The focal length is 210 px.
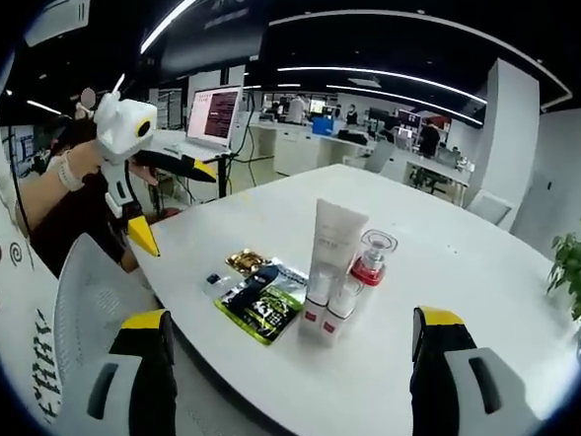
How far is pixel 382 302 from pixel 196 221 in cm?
47.6

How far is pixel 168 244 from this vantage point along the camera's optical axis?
416 mm

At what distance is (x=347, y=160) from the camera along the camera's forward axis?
261.7 cm

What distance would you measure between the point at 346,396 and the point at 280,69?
19.138ft

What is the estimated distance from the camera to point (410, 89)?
3744mm

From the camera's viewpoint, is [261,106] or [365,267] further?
[261,106]

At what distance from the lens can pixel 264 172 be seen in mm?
3229

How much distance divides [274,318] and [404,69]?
4.882m

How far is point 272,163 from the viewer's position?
361.0 centimetres

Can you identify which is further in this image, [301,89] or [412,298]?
[301,89]

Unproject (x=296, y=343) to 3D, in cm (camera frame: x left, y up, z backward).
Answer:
(-0.8, -17.7, -25.5)

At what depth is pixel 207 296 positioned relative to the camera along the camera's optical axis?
313 mm

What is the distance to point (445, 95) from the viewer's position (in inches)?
127.13

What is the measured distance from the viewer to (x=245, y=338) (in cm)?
25.4

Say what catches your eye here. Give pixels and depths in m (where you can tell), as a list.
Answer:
- white mesh chair (88,309)
- laptop (214,116): 0.675 m
- tube (332,252): 0.233 m

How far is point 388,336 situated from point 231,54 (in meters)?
0.775

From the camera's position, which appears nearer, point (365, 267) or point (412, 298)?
point (365, 267)

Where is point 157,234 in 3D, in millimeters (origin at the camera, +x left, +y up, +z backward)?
(331, -39, -443)
